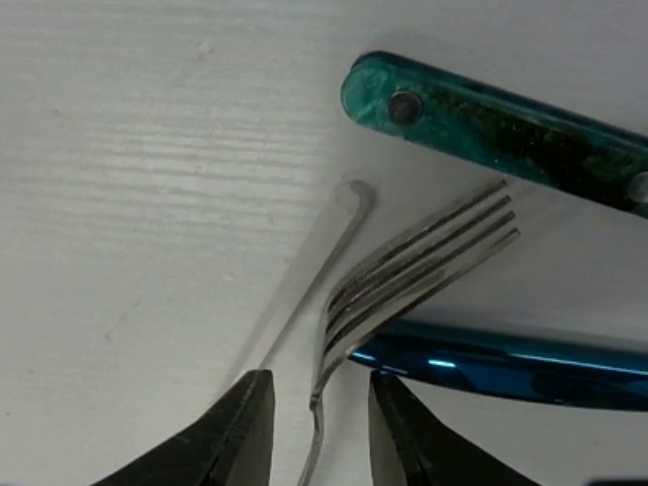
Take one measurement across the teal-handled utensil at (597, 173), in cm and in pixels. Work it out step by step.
Actual span ≈ 1.3 cm
Opposite edges: (589, 199), (612, 127)
Span in pixels = sqrt((612 - 589)^2 + (199 - 127)^2) = 76 px
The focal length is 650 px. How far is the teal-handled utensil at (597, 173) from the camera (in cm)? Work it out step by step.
Depth = focal length * actual span / span in pixels = 650 * 1.3 / 76 = 11.1 cm
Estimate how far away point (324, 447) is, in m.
0.19
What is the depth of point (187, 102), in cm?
13.1
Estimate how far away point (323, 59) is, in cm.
12.0
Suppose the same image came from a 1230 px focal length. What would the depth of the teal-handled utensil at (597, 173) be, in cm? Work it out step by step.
Depth = focal length * actual span / span in pixels = 1230 * 1.3 / 76 = 21.0 cm
